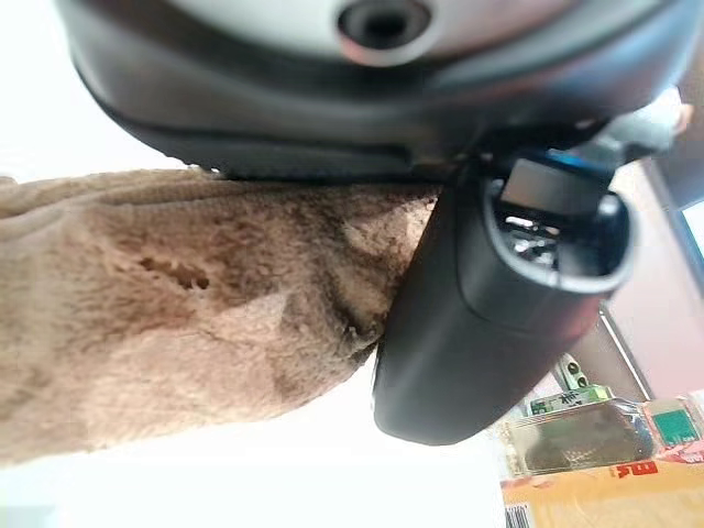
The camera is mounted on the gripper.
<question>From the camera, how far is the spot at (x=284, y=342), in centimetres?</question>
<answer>9.5</answer>
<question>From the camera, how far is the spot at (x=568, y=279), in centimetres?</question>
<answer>5.5</answer>
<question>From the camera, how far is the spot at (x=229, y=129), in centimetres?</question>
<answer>6.0</answer>
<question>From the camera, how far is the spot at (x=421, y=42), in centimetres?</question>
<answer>4.6</answer>
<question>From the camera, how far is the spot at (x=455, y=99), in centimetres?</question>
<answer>5.2</answer>
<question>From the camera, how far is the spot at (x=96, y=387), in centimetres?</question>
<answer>8.6</answer>
